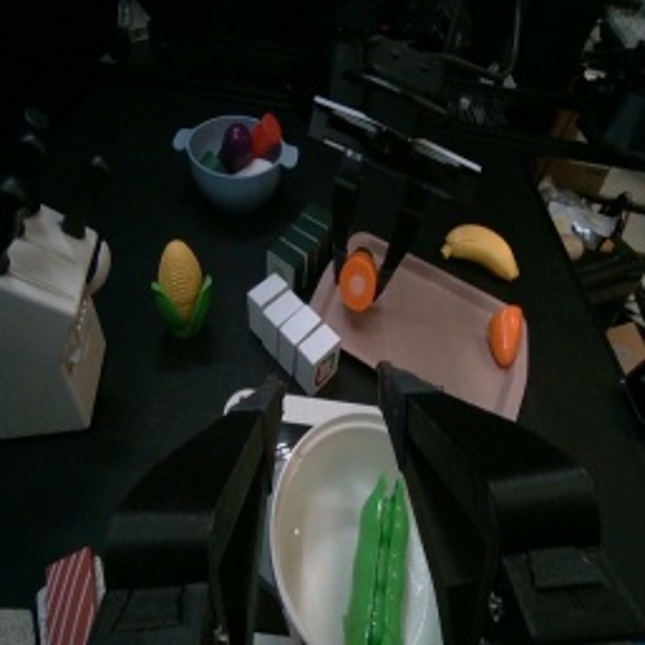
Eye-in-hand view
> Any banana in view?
Yes.
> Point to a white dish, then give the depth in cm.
[316, 517], 27.2 centimetres
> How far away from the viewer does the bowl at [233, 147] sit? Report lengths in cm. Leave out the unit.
53.4
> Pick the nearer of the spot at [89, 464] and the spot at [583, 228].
spot at [89, 464]
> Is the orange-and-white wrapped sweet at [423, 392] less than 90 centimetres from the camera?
Not found.
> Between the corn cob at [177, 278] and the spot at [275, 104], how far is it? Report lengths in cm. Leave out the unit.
44.8
